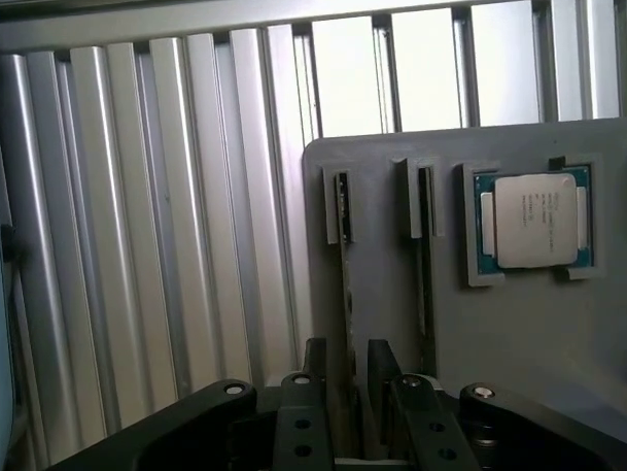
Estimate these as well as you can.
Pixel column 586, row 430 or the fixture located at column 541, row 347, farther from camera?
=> fixture located at column 541, row 347
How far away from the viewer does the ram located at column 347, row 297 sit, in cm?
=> 19
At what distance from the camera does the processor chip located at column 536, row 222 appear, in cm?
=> 18
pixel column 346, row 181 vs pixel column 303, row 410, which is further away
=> pixel column 346, row 181
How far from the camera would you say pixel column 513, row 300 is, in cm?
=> 20
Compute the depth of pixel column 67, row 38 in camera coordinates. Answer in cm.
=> 20
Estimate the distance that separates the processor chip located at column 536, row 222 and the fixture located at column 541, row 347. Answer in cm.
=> 7
